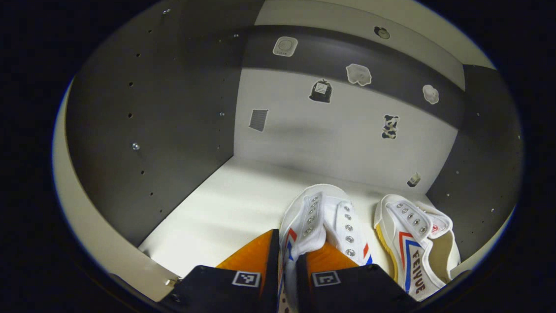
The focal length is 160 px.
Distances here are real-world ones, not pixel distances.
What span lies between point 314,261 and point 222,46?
0.977ft

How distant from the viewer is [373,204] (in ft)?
0.81

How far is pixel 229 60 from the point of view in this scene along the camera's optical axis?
0.677 feet

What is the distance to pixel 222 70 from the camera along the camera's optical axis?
203 mm

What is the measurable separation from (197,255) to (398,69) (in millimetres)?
450

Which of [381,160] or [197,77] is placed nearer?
[197,77]

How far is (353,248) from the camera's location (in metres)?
0.10

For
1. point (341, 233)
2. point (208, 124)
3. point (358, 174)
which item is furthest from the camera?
point (358, 174)

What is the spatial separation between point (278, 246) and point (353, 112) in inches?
10.57

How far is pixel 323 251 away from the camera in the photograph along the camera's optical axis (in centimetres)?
9.0

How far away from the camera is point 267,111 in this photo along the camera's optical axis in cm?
29.0

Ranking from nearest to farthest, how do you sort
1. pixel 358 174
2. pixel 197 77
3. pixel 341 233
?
pixel 341 233, pixel 197 77, pixel 358 174

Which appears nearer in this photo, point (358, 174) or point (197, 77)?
point (197, 77)

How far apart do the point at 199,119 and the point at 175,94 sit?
6.5cm

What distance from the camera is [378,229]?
172 mm

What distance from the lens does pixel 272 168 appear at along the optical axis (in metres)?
0.33

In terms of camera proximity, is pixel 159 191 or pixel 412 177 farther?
pixel 412 177

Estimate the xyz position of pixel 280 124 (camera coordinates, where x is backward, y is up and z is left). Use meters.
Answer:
(-0.297, 0.070, -0.004)

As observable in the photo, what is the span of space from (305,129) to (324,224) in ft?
0.69

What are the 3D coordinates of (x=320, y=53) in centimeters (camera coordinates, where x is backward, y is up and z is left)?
(-21.7, 20.8, -7.3)

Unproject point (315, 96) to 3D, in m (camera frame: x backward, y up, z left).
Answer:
(-0.259, 0.122, -0.067)

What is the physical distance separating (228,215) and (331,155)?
0.744ft

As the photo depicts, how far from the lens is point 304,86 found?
25.5 cm
